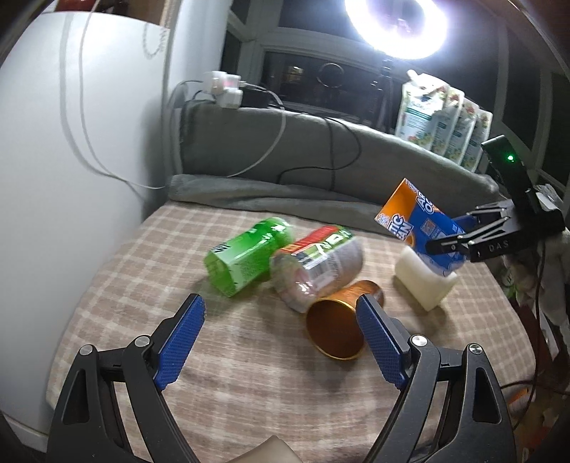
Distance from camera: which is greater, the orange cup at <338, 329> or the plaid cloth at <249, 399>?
The orange cup
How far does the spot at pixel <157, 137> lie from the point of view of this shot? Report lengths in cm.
39.4 centimeters
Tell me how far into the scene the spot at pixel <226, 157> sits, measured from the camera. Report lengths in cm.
42.7 centimeters
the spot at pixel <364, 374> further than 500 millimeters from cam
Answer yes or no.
No
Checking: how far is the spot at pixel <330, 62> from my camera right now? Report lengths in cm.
85.6 centimeters
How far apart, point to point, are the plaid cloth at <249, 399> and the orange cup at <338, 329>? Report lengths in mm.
124 millimeters
